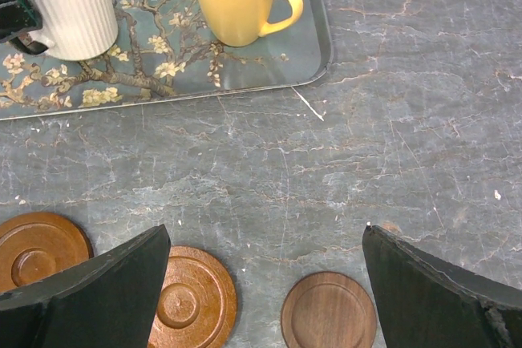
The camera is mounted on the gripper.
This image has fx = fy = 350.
the way the orange coaster located at (37, 244) has to move sideways to be horizontally centred in the shot: right.
Decreasing the gripper's distance from the dark brown coaster located at (328, 322) requires a lateral move to the right.
direction to move the flowered tray located at (167, 63) to reach the dark brown coaster located at (328, 322), left or right: right
To reach the dark brown coaster located at (328, 322), the white cup would have to move horizontally in the image, toward the right.
Considering only the image's vertical axis, the way the white cup lies from the dark brown coaster located at (328, 322) is up.
